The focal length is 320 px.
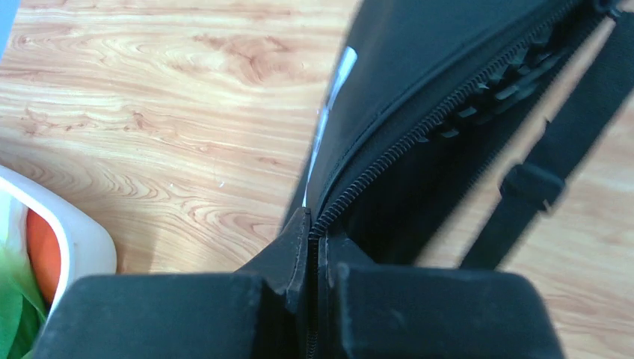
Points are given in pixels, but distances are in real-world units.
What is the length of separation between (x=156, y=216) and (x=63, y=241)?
88mm

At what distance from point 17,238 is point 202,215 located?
19.5 centimetres

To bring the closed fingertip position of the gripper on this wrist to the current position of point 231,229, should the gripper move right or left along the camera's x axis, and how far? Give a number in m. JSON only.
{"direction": "left", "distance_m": 0.078}

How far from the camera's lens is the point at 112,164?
15.15 inches

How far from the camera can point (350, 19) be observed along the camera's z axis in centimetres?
32.8

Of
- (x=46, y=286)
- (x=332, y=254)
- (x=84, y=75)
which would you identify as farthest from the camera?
(x=84, y=75)

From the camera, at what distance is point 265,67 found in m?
0.348

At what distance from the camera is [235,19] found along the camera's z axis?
369 millimetres

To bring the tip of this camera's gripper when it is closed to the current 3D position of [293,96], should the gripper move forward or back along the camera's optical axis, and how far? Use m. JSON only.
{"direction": "forward", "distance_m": 0.183}

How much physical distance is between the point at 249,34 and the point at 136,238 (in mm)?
263

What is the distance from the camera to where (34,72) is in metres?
0.451

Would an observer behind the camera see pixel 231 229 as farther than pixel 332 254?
Yes

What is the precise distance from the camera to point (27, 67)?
45.6 centimetres

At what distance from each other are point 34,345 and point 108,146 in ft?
0.709

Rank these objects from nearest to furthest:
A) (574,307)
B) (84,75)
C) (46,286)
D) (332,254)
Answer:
1. (332,254)
2. (574,307)
3. (46,286)
4. (84,75)

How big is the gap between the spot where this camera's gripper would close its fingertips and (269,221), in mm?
175

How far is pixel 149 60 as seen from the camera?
0.395m

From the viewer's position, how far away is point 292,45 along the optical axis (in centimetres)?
34.3

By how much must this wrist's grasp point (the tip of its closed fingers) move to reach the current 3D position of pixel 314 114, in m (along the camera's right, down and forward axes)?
(0.007, -0.081, 0.174)

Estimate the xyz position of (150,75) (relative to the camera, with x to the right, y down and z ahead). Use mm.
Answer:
(-200, -126, 390)

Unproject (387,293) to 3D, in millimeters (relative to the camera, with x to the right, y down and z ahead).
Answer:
(8, 12, 33)

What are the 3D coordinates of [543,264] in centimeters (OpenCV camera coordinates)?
(18.0, 6.8, 24.9)

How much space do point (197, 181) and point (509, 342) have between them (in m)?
0.350

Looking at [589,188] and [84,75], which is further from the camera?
[84,75]

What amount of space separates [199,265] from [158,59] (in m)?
0.254

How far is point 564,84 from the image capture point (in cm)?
26.2

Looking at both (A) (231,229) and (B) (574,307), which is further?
(A) (231,229)
